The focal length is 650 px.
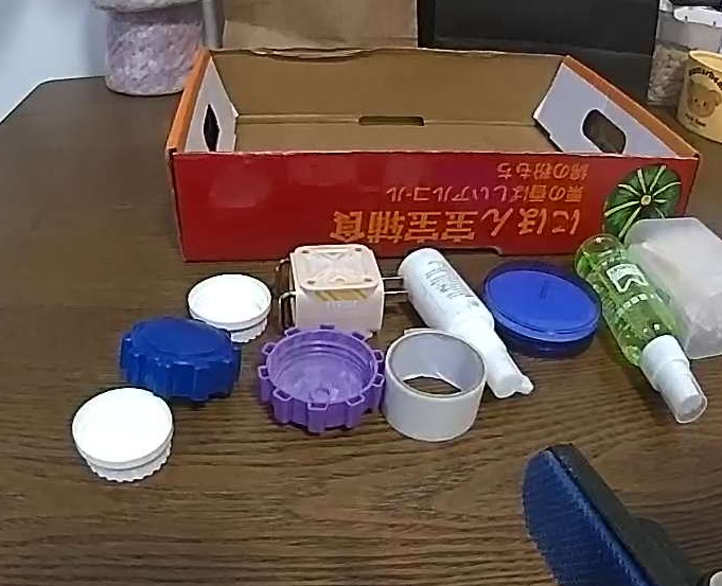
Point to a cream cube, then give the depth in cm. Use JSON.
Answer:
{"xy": [336, 287], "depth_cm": 30.6}

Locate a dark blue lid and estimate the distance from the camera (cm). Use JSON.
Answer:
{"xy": [179, 358], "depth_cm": 26.3}

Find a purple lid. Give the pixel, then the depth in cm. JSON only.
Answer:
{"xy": [317, 377], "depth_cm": 28.1}

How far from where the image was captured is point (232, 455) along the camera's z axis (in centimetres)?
25.9

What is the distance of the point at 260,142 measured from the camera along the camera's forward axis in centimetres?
51.3

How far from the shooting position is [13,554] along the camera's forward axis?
20.4cm

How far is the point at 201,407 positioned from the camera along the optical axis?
0.912 ft

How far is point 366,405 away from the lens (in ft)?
0.878

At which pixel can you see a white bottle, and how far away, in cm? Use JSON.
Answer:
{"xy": [458, 316], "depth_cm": 30.5}

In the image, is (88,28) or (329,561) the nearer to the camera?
(329,561)

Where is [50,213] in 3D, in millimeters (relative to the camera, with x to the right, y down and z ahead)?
(-212, -54, 410)

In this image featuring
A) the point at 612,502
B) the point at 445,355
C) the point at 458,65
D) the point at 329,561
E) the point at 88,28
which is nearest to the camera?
the point at 612,502

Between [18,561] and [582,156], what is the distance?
0.348m

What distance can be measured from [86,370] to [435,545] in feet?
0.589

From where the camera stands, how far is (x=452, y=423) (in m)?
0.268

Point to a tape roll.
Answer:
[434, 397]

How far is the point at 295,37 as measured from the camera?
0.633 metres

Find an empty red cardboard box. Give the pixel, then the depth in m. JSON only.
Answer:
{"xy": [389, 215], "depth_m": 0.367}

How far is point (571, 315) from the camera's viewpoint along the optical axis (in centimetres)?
33.0

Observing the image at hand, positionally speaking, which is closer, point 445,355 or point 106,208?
point 445,355

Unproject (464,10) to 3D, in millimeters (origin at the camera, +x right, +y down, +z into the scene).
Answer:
(109, -272, 592)

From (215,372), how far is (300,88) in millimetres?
341

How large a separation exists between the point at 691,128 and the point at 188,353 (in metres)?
0.596
